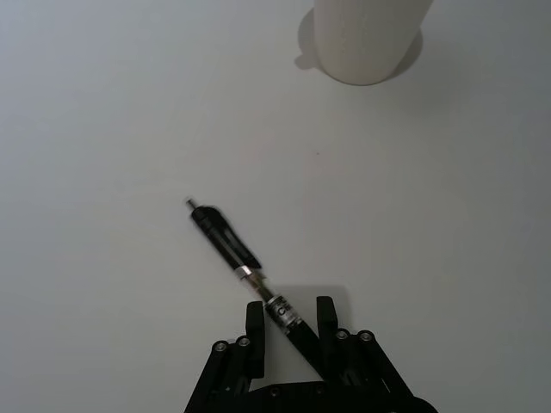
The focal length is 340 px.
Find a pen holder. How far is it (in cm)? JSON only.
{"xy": [364, 36], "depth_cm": 19.8}
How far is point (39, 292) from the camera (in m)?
0.192
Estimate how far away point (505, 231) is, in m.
0.201
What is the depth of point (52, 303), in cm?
19.0
